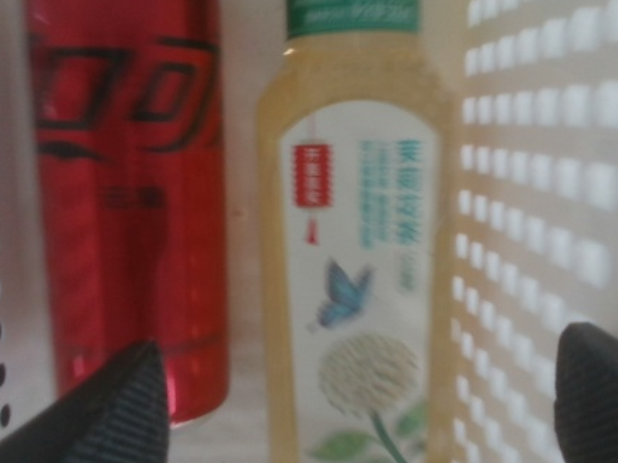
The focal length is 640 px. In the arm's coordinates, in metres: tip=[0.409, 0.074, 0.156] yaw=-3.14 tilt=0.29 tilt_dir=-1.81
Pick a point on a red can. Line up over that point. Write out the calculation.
Red can: pixel (126, 176)
Where the gripper would land: (343, 302)
Offset right in the image ≈ -0.059 m
Offset up in the image ≈ 0.040 m
Image right, in the arm's axes = (cos(yaw), sin(yaw)) = (cos(-3.14), sin(-3.14)) = (-1.000, -0.002)
Image up, in the arm's axes = (-sin(yaw), cos(yaw)) = (0.002, -1.000)
Move = offset right · image right + offset up · image up = -0.059 · (-1.000, -0.002) + 0.040 · (0.002, -1.000) = (0.059, -0.040) m
New position = tip + move = (0.409, 0.074) + (0.059, -0.040) = (0.468, 0.034) m
Distance to move = √(0.059² + (-0.040)²) = 0.071 m
Already lined up (within 0.02 m)? 0.071 ≥ 0.02, so no
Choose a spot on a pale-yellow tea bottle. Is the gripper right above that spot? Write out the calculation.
Pale-yellow tea bottle: pixel (353, 248)
Where the gripper would land: (343, 302)
Offset right in the image ≈ 0.004 m
Offset up in the image ≈ 0.016 m
Image right, in the arm's axes = (cos(yaw), sin(yaw)) = (cos(-3.14), sin(-3.14)) = (-1.000, -0.002)
Image up, in the arm's axes = (-sin(yaw), cos(yaw)) = (0.002, -1.000)
Move = offset right · image right + offset up · image up = 0.004 · (-1.000, -0.002) + 0.016 · (0.002, -1.000) = (-0.004, -0.016) m
New position = tip + move = (0.409, 0.074) + (-0.004, -0.016) = (0.405, 0.058) m
Distance to move = √((-0.004)² + (-0.016)²) = 0.016 m
Lined up (within 0.02 m)? 0.016 < 0.02, so yes
